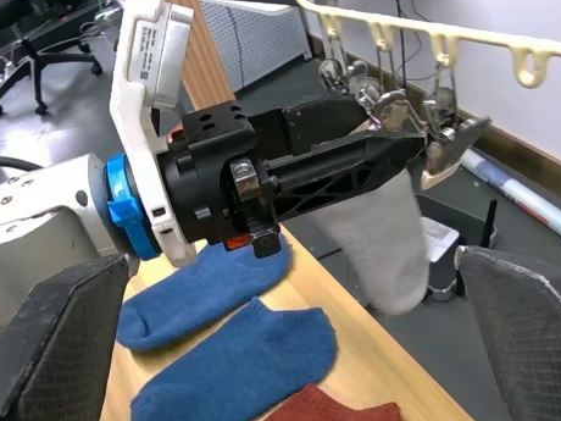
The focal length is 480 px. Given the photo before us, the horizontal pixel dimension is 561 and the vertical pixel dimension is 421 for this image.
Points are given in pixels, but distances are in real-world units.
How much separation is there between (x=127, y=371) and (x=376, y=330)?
8.57 inches

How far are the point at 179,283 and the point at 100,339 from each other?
14.94 inches

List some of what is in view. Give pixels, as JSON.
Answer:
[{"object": "light grey sock", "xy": [384, 234]}]

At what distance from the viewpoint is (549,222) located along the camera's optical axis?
1061 mm

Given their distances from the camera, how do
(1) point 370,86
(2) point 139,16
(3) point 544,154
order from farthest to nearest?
(3) point 544,154
(1) point 370,86
(2) point 139,16

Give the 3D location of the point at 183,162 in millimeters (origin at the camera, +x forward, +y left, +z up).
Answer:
(201, 41, 20)

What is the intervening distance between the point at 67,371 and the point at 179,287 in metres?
0.392

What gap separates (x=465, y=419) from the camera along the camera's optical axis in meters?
0.312

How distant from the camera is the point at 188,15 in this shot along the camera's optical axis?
0.641 feet

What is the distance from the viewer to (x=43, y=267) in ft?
0.618

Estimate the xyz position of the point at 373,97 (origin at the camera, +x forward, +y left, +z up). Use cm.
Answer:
(23.2, -4.5, 5.5)

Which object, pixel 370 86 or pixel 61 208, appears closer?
pixel 61 208

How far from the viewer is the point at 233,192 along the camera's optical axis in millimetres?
205

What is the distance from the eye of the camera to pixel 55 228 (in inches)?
7.38

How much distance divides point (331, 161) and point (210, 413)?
0.788 ft

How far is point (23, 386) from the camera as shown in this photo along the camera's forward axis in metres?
0.058

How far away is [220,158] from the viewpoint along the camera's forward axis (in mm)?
201

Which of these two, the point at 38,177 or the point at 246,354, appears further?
the point at 246,354
